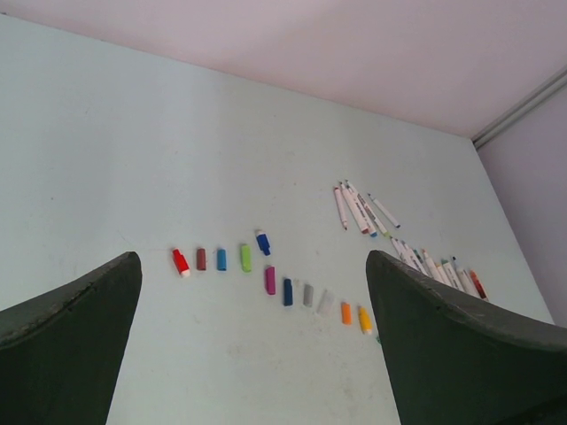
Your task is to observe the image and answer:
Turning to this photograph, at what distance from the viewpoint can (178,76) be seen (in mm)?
695

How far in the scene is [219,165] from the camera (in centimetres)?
63.8

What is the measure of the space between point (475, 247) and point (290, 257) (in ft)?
1.49

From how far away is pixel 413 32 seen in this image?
744 mm

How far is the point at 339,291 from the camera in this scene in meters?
0.62

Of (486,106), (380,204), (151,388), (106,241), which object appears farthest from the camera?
(486,106)

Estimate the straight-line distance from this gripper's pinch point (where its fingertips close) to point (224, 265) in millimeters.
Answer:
412

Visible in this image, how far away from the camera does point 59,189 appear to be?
0.50 m

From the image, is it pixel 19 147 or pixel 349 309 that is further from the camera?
pixel 349 309

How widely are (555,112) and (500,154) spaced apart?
0.15m

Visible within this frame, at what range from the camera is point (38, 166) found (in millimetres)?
500

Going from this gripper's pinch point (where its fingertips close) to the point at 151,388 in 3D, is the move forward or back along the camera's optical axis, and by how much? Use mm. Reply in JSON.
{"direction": "forward", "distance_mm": 287}

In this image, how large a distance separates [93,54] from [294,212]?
440 mm

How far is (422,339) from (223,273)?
467 mm

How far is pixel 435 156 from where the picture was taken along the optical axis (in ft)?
3.08

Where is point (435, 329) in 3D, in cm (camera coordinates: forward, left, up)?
(9.4, -3.7, -2.8)

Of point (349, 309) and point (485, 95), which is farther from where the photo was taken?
point (485, 95)

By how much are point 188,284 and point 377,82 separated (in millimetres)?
605

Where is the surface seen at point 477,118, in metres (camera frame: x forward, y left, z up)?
(0.998, -0.491, 0.240)

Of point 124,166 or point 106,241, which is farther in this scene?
point 124,166

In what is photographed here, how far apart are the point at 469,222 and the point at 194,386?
0.69 meters

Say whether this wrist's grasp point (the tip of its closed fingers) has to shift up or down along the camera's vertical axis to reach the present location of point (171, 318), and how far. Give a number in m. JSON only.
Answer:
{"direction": "down", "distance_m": 0.119}

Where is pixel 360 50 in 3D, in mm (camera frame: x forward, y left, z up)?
(763, -150, 320)

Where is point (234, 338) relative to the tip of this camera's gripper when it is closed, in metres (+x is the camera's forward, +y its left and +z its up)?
(0.360, 0.055, -0.152)

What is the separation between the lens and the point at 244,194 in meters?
0.63

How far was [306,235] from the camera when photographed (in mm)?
649

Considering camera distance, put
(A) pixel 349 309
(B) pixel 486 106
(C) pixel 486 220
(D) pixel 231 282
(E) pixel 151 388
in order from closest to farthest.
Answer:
(E) pixel 151 388
(D) pixel 231 282
(A) pixel 349 309
(C) pixel 486 220
(B) pixel 486 106
